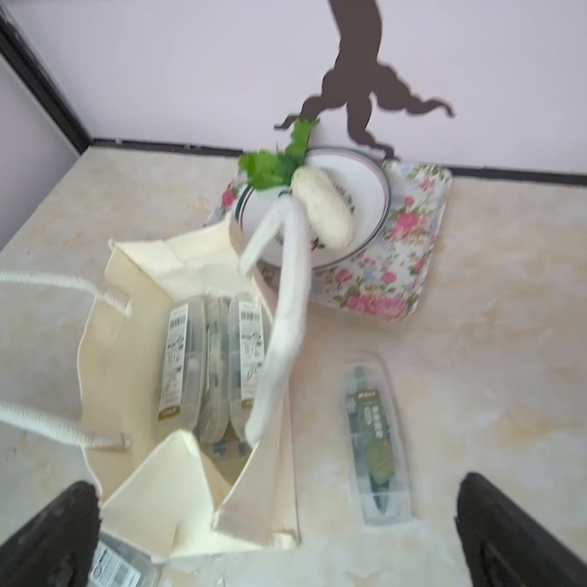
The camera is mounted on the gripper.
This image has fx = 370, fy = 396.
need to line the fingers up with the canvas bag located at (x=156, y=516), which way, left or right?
left
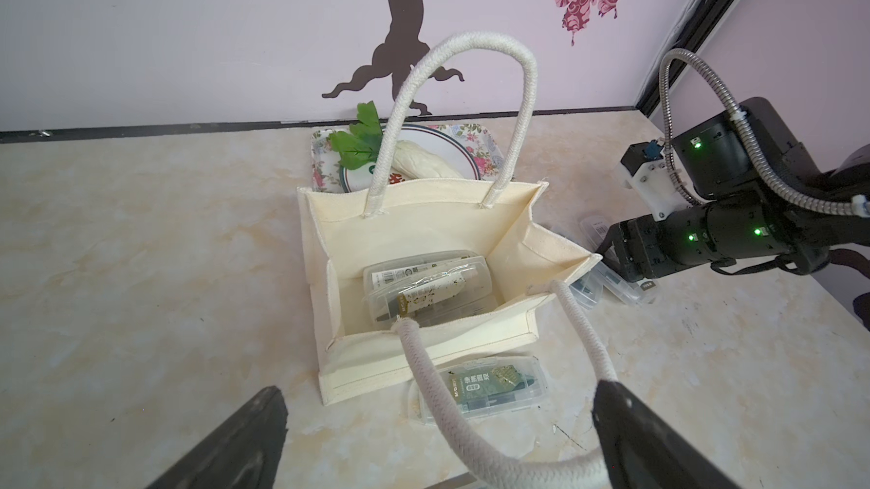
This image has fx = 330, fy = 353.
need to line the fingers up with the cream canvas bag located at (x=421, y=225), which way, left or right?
left
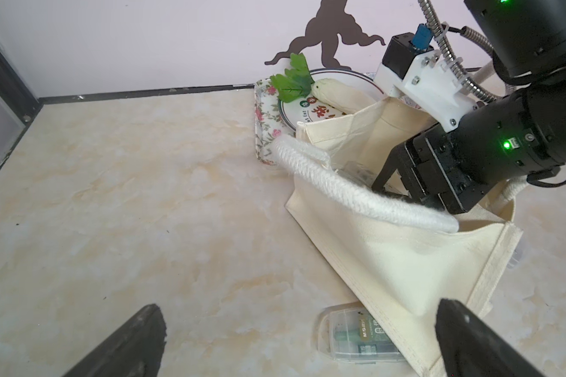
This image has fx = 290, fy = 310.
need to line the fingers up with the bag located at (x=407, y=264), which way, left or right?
right
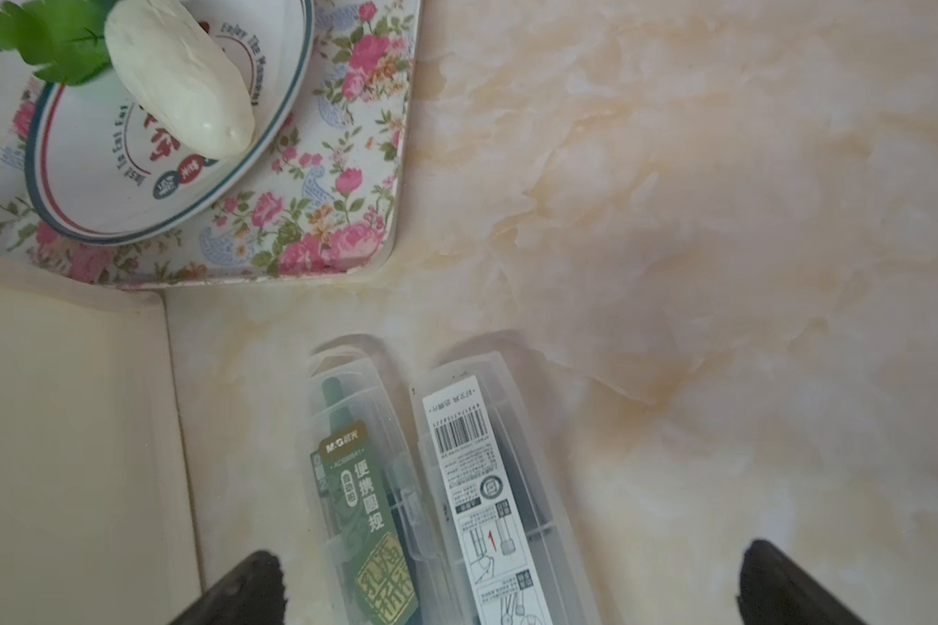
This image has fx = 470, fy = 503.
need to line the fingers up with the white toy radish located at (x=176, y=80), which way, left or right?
left
